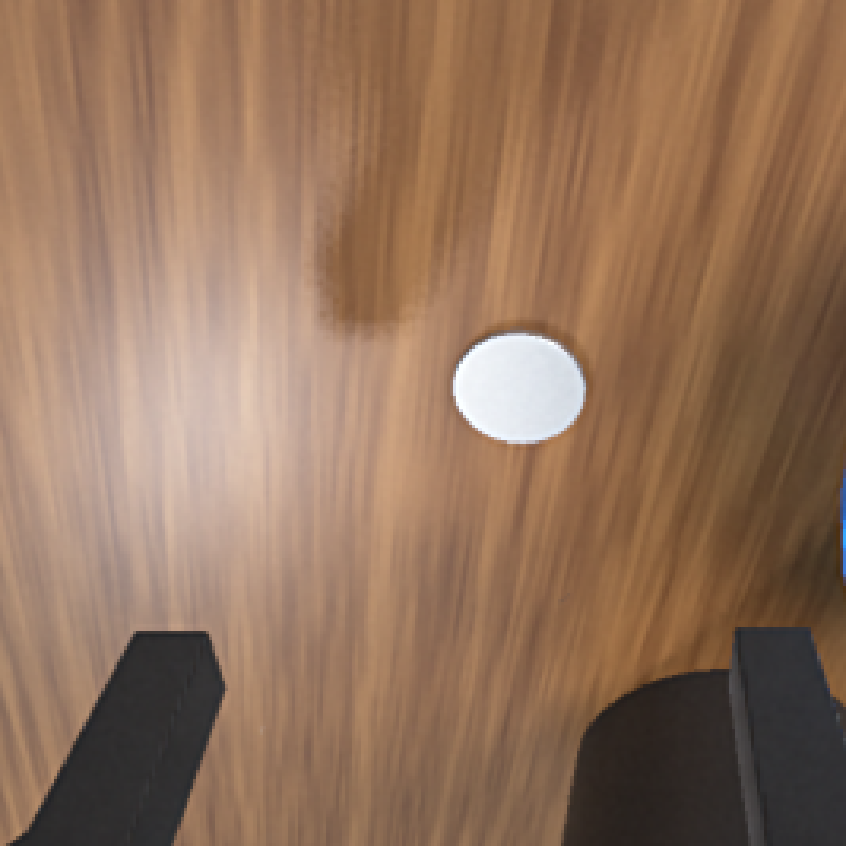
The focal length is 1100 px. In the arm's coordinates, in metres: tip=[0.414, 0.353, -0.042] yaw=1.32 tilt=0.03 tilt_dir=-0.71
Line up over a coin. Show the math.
Coin: at (521, 384)
Where the gripper would land: (497, 465)
Offset right in the image ~ 0.005 m
Offset up in the image ~ 0.018 m
Image right, in the arm's axes = (cos(yaw), sin(yaw)) = (cos(1.32), sin(1.32)) = (0.248, 0.969)
Image up, in the arm's axes = (-sin(yaw), cos(yaw)) = (-0.969, 0.248)
Move = offset right * image right + offset up * image up = 0.005 * (0.248, 0.969) + 0.018 * (-0.969, 0.248) = (-0.016, 0.009) m
Target = tip + move = (0.414, 0.353) + (-0.016, 0.009) = (0.398, 0.362) m
Length of the move = sqrt((-0.016)**2 + 0.009**2) = 0.018 m
Lined up to begin with (within 0.02 m)? 0.018 < 0.02, so yes
